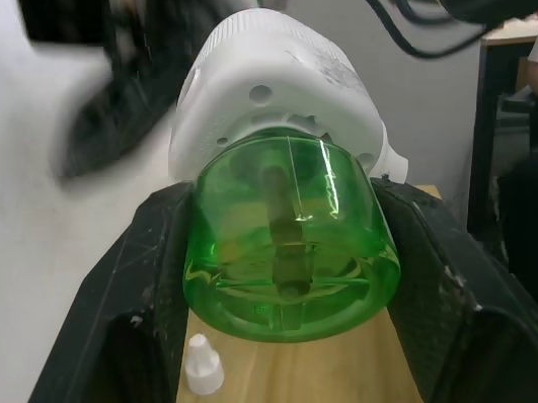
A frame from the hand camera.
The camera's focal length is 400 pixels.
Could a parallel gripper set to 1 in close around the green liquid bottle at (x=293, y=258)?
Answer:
Nope
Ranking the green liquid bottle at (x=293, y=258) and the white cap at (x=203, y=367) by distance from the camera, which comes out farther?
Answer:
white cap
